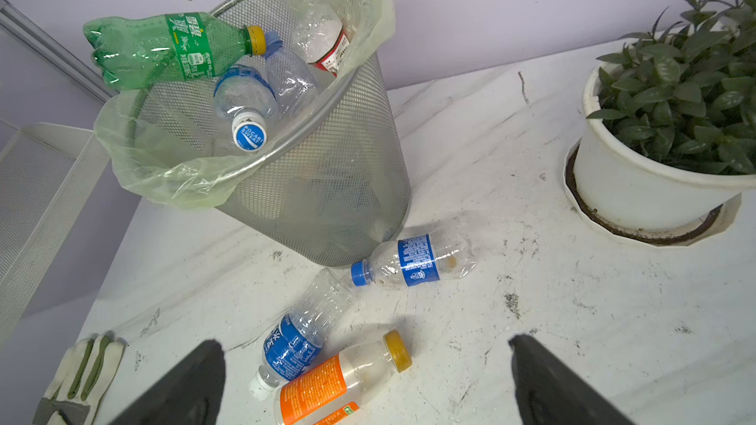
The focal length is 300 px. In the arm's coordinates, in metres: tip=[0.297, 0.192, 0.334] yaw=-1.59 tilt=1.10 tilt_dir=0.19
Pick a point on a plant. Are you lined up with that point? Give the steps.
Plant: pixel (698, 101)
Where the gripper would land if lowered straight down: (462, 382)
Offset right in the picture ≈ 0.219 m
Offset up in the picture ≈ 0.160 m
Picture right, in the arm's axes = (cos(yaw), sin(yaw)) = (cos(-1.59), sin(-1.59)) = (-0.019, -1.000)
Picture up, in the arm's axes = (-sin(yaw), cos(yaw)) = (1.000, -0.019)
Move = offset right * picture right + offset up * picture up = 0.219 * (-0.019, -1.000) + 0.160 * (1.000, -0.019) = (0.156, -0.222) m
Target = tip + move = (0.297, 0.192) + (0.156, -0.222) = (0.453, -0.030) m
Distance to move = sqrt(0.156^2 + (-0.222)^2) = 0.271 m
Lined up (within 0.02 m)? 0.271 >= 0.02, so no
